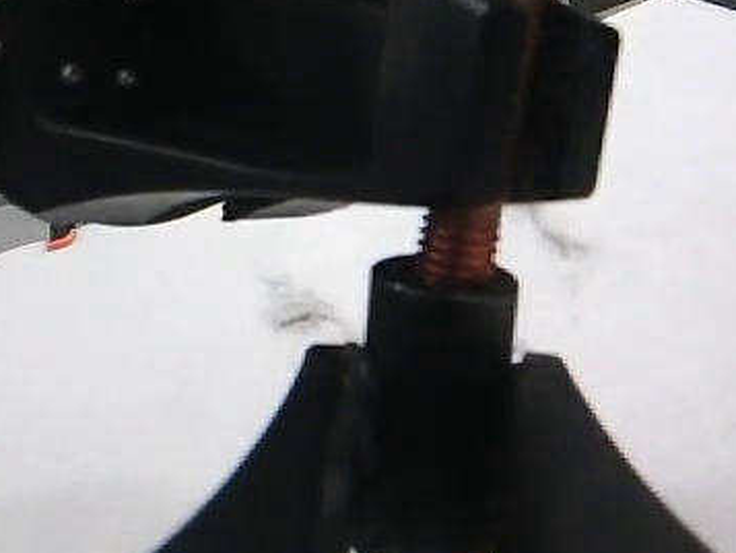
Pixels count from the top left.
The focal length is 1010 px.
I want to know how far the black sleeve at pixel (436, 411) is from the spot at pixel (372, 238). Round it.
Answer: My estimate is 45 cm.
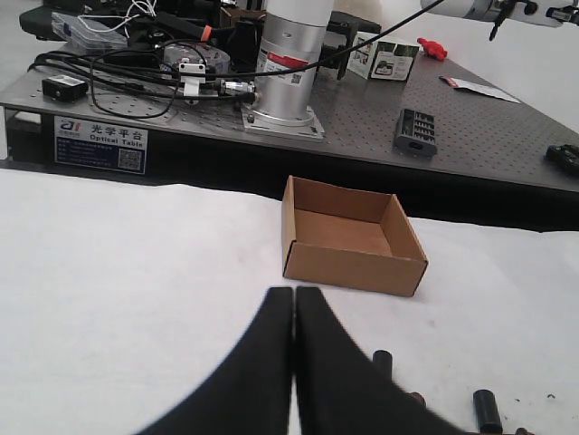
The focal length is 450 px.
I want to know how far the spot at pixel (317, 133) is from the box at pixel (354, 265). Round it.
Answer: My estimate is 29 cm.
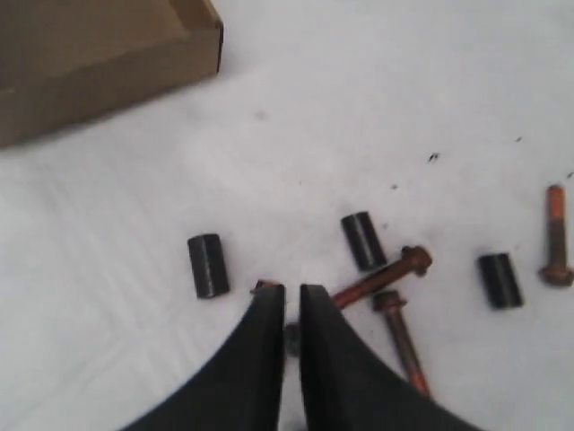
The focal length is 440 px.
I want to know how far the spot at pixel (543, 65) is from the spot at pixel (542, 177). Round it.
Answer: My estimate is 8 cm.
